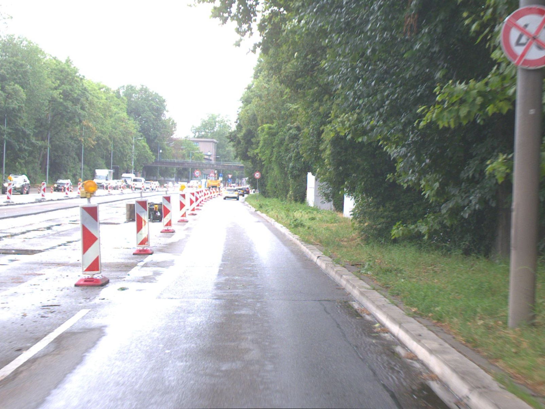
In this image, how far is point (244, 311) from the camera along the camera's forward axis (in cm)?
1457

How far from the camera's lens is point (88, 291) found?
18016mm

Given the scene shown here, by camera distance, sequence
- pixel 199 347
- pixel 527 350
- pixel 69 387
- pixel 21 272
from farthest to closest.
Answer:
1. pixel 21 272
2. pixel 199 347
3. pixel 527 350
4. pixel 69 387

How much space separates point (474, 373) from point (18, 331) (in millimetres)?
5447

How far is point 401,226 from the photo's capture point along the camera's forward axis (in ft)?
86.8

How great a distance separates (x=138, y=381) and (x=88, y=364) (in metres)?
1.31

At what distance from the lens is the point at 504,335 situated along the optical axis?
10969 mm

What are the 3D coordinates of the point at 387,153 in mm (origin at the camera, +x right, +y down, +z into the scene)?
(2560, -1136, 26106)

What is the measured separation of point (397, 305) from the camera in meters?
13.9

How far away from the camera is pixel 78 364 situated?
1021 centimetres

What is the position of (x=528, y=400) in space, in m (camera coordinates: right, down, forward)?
(1.67, 1.27, 7.61)

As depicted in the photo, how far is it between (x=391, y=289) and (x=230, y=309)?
2805mm

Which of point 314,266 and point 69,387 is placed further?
point 314,266

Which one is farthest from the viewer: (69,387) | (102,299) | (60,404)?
(102,299)

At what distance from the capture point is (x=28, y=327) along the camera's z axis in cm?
1276

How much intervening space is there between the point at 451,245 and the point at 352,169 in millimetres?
2884

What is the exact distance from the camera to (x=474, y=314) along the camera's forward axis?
12.6 meters

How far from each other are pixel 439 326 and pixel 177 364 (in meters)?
3.21

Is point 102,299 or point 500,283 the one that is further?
point 102,299

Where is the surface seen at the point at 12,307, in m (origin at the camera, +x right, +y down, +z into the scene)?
(-3.25, 1.28, 14.59)

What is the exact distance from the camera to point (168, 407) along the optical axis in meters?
8.13

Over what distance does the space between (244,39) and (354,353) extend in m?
22.0
